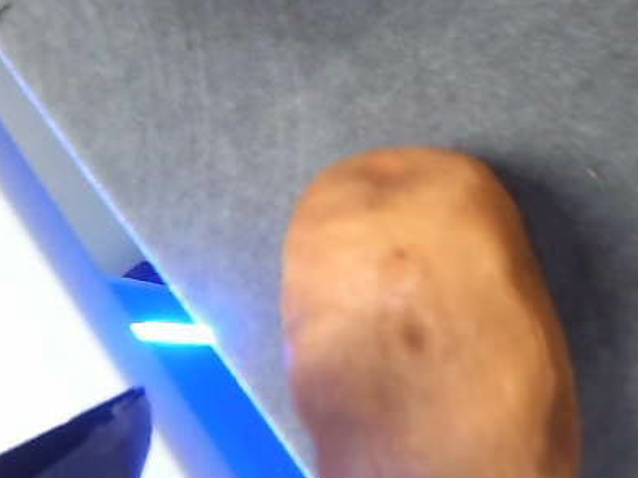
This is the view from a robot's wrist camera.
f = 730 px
Operator: Depth to the potato seen at (433, 386), please. Answer in inches. Round it.
Robot: 5
